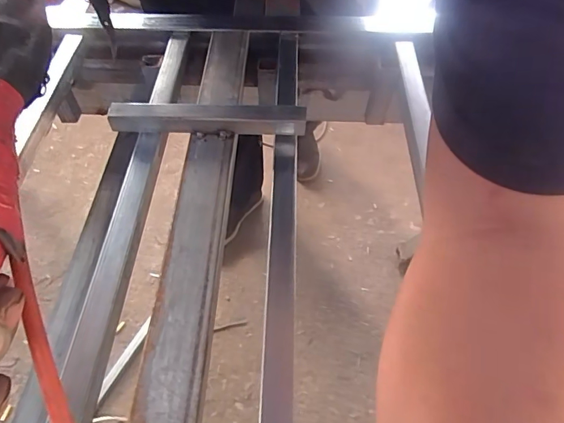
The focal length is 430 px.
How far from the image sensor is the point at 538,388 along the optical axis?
195mm

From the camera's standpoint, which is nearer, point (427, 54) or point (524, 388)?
point (524, 388)

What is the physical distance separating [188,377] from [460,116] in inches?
8.11

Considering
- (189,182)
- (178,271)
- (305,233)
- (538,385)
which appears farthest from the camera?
(305,233)

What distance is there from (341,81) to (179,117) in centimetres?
18.9

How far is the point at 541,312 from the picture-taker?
205 mm

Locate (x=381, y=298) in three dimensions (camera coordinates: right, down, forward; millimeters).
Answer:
(270, 236, 1227)

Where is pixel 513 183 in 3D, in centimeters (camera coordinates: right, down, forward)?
(10.6, -1.4, 20.7)

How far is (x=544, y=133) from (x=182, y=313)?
21.9 centimetres

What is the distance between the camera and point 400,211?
1.360 metres

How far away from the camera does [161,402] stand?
0.247 metres

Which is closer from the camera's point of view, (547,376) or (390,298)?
(547,376)

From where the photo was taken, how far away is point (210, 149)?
1.154 ft

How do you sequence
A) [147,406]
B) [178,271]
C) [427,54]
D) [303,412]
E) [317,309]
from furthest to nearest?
[317,309] → [303,412] → [427,54] → [178,271] → [147,406]

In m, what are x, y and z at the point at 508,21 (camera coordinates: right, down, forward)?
(0.094, -0.080, 0.181)

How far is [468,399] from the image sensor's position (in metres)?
0.203

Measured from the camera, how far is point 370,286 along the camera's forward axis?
1226mm

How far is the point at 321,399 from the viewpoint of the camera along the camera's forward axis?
1.028 meters

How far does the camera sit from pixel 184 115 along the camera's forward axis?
1.143 ft

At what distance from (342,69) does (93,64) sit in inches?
10.91

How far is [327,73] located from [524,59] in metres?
0.288

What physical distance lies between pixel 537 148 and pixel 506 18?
5.7cm
